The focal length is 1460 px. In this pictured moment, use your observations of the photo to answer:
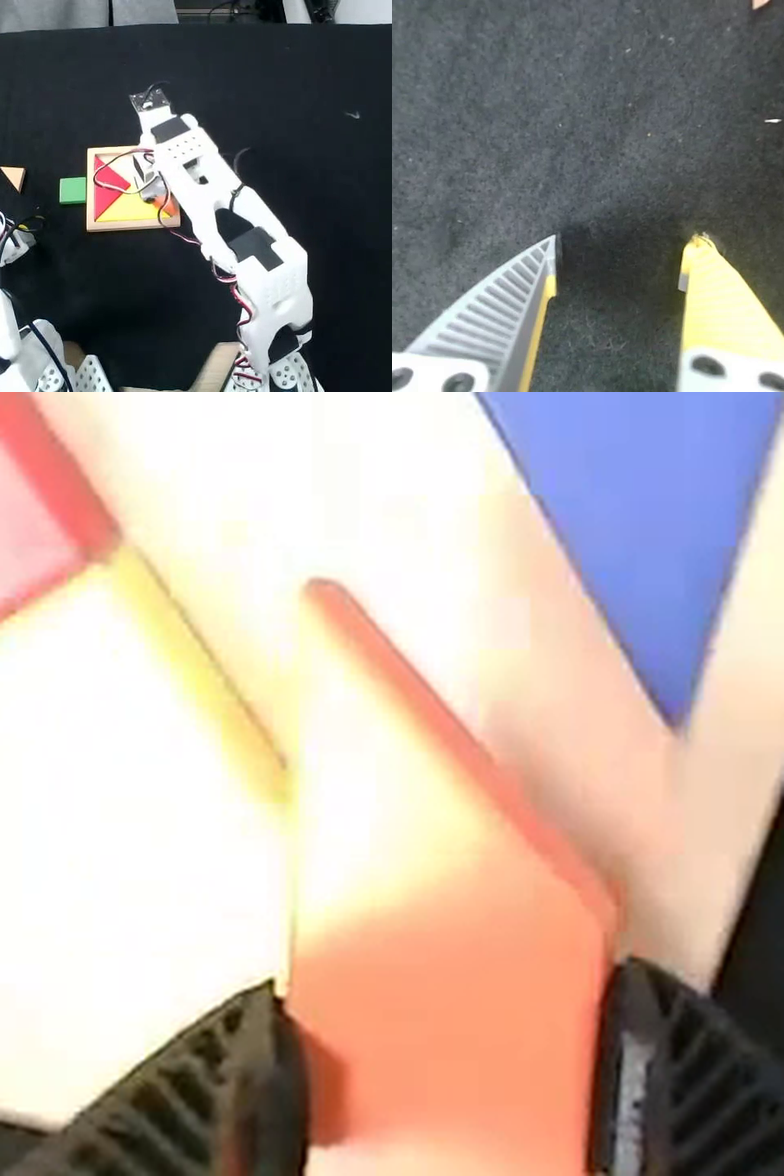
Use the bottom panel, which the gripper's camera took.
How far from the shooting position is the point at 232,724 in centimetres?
13.9

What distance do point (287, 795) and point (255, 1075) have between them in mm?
34

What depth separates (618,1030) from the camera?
0.382ft

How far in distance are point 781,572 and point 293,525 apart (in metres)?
0.04

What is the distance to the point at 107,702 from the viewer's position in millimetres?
139

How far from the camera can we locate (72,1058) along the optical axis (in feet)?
0.51

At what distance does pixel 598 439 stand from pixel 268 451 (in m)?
0.03

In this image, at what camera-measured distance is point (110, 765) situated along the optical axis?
14.2 centimetres

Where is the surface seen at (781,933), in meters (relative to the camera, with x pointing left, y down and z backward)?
(-0.038, 0.015, -0.140)

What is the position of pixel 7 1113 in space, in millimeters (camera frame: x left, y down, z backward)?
(42, 36, -162)

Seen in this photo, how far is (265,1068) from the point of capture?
11.6 centimetres

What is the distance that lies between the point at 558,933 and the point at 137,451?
0.06 metres

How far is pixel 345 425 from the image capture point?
5.06 inches

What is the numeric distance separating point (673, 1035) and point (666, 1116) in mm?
11

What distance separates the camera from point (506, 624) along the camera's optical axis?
132 mm

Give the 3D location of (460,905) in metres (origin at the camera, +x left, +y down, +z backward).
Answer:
(-0.005, 0.010, -0.115)

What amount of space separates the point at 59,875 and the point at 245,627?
3.2 centimetres

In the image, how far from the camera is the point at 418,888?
116 millimetres
